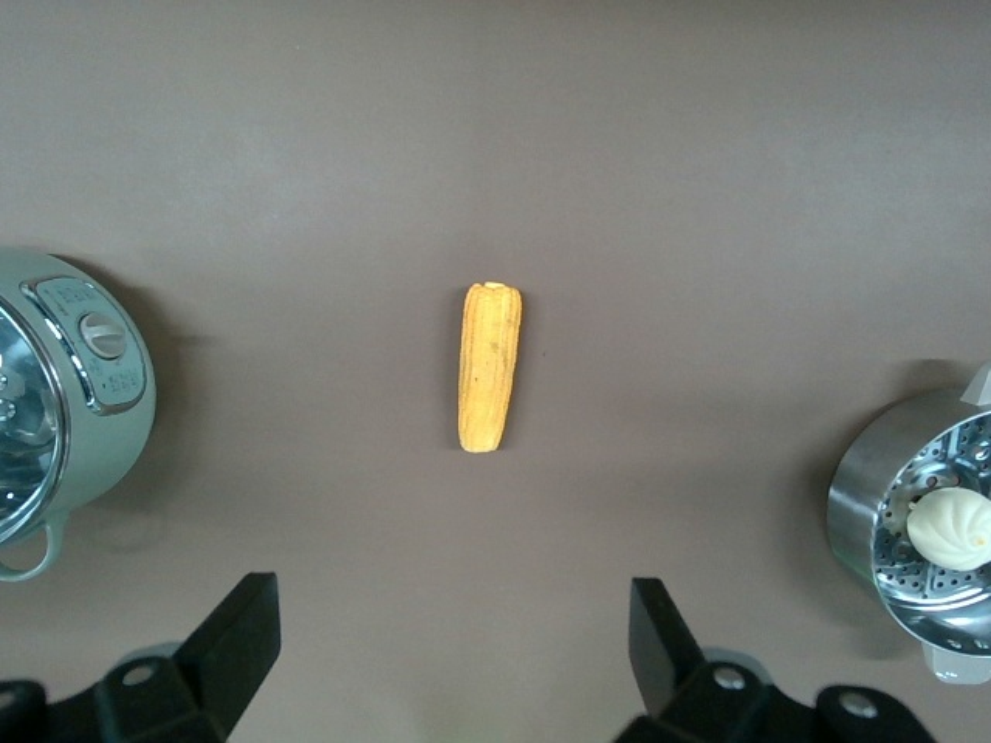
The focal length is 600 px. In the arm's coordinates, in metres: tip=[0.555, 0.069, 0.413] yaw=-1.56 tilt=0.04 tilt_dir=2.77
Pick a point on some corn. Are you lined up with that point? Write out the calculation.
Corn: pixel (491, 367)
Spot straight below the gripper: (489, 376)
Error right in the image ≈ 0.001 m
Error up in the image ≈ 0.008 m
Image right, in the arm's axes = (cos(yaw), sin(yaw)) = (cos(-1.56), sin(-1.56)) = (0.011, -1.000)
Image up, in the arm's axes = (-sin(yaw), cos(yaw)) = (1.000, 0.011)
Move = error right * image right + error up * image up = 0.001 * (0.011, -1.000) + 0.008 * (1.000, 0.011) = (0.008, -0.001) m
Goal = tip + move = (0.555, 0.069) + (0.008, -0.001) = (0.563, 0.068) m
Distance to move = sqrt(0.008^2 + (-0.001)^2) = 0.008 m
Lined up (within 0.02 m)? 0.008 < 0.02, so yes
